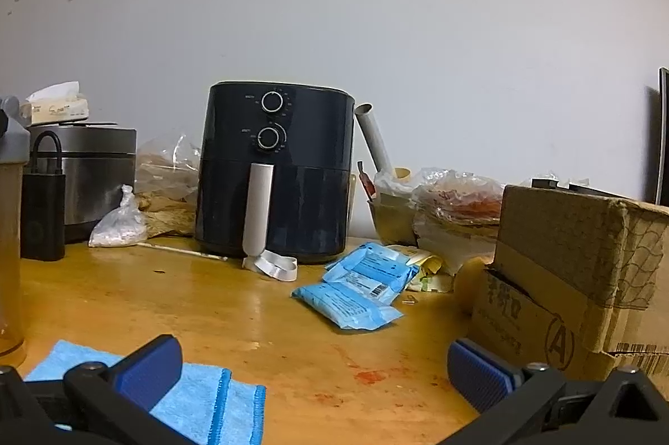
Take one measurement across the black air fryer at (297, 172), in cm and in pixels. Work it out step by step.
Actual size ~ 25.3 cm
Edge pixels: (201, 164), (349, 177)
Size in pixels = sqrt((349 - 201)**2 + (177 - 164)**2) = 149 px
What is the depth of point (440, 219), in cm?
56.5
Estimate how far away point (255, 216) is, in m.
0.60
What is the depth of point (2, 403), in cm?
7.1
